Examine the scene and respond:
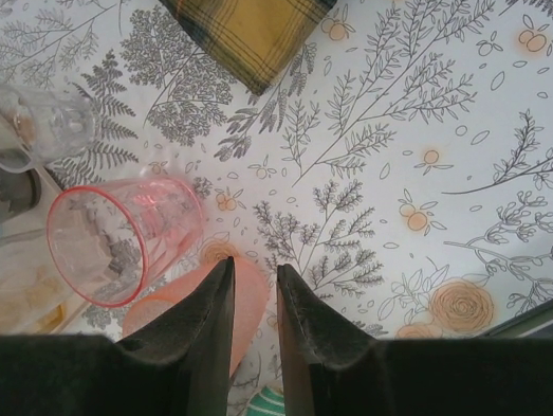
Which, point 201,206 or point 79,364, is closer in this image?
point 79,364

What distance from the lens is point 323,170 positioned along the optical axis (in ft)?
0.950

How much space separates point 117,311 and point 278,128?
0.816ft

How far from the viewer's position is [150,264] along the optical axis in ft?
0.837

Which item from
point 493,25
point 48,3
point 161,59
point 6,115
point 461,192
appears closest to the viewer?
point 493,25

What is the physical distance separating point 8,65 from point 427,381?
44.6cm

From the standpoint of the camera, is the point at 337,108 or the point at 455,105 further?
the point at 337,108

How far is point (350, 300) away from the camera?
0.307 m

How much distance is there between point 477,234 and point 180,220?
0.197 m

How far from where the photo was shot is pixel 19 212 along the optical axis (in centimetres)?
38.1

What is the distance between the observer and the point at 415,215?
27.5cm

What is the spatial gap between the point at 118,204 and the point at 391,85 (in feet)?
0.597

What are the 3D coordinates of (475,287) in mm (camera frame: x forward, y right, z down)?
(273, 129, 52)

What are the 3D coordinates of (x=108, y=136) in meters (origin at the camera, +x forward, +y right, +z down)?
(0.349, -0.143, -0.061)

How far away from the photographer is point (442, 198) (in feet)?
0.873

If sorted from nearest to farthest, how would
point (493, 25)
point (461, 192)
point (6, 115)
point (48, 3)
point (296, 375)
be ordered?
point (296, 375)
point (493, 25)
point (461, 192)
point (48, 3)
point (6, 115)

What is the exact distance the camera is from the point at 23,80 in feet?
1.208

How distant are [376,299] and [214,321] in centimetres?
22.2

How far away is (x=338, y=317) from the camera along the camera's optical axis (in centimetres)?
9.5

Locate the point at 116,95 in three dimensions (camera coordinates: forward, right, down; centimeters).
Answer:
(33.6, -13.1, -9.1)

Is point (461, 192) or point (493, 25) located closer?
point (493, 25)

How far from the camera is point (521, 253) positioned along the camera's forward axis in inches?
10.15

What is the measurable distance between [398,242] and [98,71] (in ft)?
0.885
